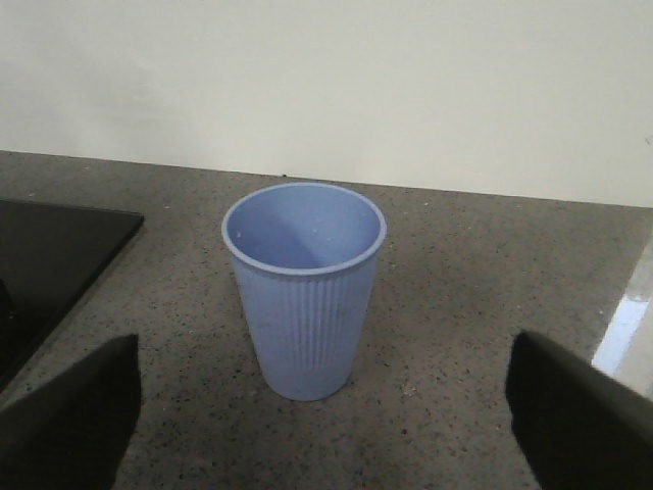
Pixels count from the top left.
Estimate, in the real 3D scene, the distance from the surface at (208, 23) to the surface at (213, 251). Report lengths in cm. 20.2cm
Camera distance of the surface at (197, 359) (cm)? 31.3cm
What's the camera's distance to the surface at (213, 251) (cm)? 40.8cm
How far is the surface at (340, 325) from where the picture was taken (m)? 0.247m
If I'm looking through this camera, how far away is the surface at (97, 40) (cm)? 46.4cm
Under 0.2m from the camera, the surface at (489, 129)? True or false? false
